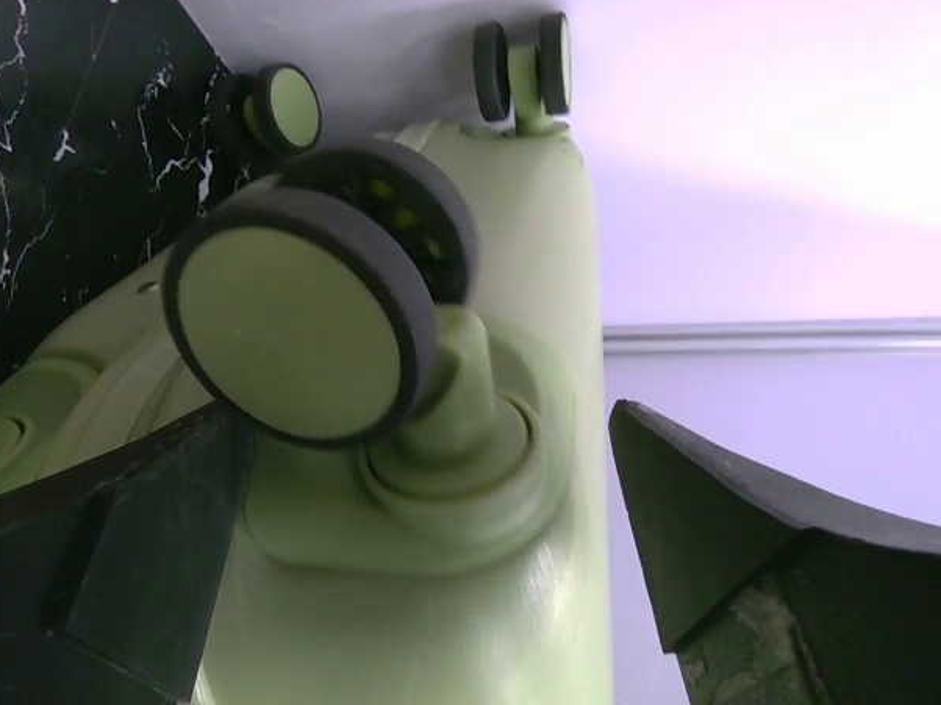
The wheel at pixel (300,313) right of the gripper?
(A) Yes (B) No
(B)
